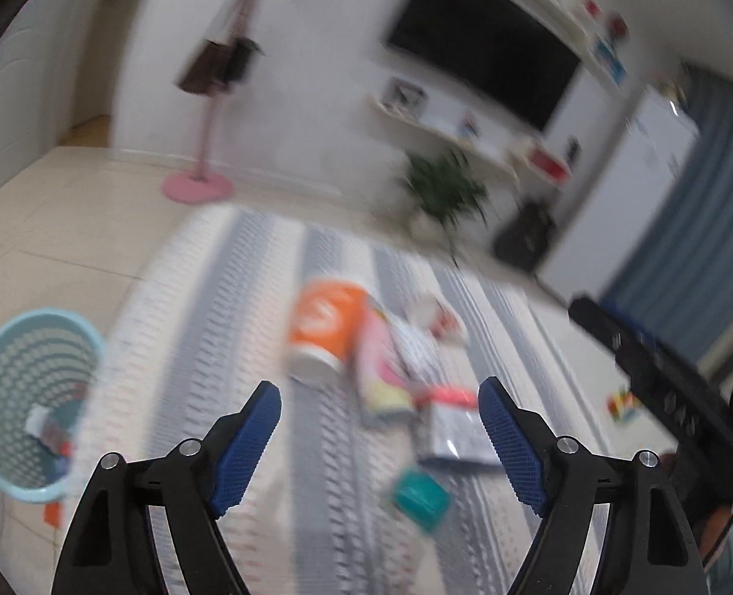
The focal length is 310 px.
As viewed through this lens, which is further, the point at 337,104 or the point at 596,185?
the point at 596,185

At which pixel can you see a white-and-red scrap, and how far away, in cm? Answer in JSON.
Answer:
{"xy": [438, 315], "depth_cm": 39.6}

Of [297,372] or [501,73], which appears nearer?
[297,372]

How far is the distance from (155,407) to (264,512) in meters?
0.122

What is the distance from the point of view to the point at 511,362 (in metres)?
0.448

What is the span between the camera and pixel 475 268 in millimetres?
1740

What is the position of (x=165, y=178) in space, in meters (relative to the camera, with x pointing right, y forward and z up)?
(-1.007, 1.234, 0.594)

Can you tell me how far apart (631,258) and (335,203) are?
192.0cm

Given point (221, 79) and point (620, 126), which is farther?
point (620, 126)

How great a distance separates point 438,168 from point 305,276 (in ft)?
4.313

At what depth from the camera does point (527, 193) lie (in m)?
1.761

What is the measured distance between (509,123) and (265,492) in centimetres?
191.3

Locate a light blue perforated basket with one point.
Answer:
[8,358]

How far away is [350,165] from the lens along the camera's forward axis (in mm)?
1550

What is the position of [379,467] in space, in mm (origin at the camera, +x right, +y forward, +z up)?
(10, 245, -149)

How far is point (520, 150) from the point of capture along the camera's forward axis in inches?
57.58

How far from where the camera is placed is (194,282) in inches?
12.60

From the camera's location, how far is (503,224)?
189.8 cm

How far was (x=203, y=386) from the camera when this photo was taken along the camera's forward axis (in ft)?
0.784
